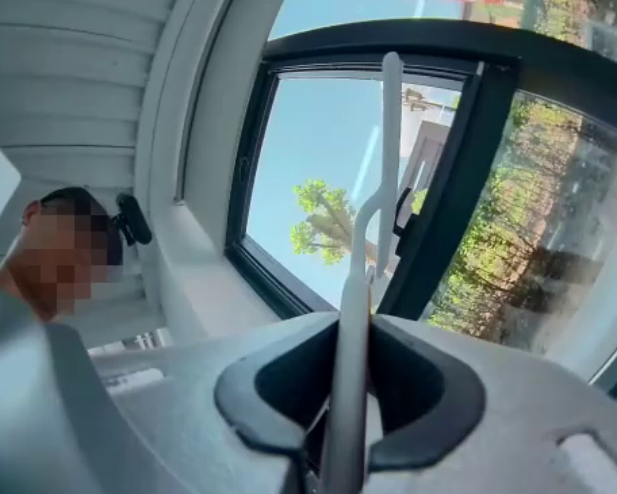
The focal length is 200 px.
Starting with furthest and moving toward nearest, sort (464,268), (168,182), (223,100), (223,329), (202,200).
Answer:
(168,182)
(202,200)
(223,100)
(223,329)
(464,268)

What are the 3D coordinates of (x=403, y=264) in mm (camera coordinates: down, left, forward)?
(44, -210, 424)

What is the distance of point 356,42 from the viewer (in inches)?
12.86

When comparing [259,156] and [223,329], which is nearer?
[223,329]

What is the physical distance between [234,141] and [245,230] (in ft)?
1.33

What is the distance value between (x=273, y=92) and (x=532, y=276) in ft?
3.28

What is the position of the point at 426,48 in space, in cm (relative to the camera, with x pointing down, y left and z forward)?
(-38.4, -20.9, 23.4)

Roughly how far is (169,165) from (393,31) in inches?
54.93

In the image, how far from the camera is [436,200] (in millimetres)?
333

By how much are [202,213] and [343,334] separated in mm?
1103

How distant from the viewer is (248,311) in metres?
0.71

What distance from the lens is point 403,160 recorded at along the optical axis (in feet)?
1.34

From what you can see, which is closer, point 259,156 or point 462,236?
point 462,236

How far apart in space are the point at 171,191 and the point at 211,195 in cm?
60.7

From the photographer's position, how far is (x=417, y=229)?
38.4cm

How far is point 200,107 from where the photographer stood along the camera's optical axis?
3.123 feet

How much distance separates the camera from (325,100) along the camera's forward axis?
1.748ft

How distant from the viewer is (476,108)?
0.23 m

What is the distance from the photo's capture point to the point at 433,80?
28.9 centimetres

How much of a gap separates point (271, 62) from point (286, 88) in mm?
112

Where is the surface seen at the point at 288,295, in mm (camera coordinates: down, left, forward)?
(171, 71, 734)

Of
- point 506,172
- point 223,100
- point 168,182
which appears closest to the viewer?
point 506,172

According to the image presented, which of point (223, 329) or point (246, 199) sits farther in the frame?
point (246, 199)
